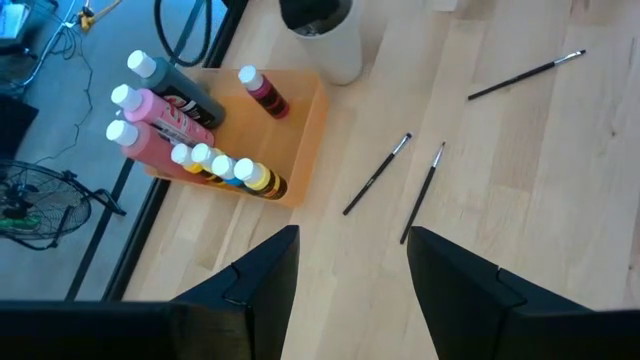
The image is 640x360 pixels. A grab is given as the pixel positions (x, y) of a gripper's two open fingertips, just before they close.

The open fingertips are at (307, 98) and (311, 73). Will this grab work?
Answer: No

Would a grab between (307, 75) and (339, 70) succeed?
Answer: No

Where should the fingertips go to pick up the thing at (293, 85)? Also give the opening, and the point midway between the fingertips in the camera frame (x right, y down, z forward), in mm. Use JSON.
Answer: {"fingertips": [[298, 129], [332, 136]], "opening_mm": 53, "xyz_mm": [-11, -69, 444]}

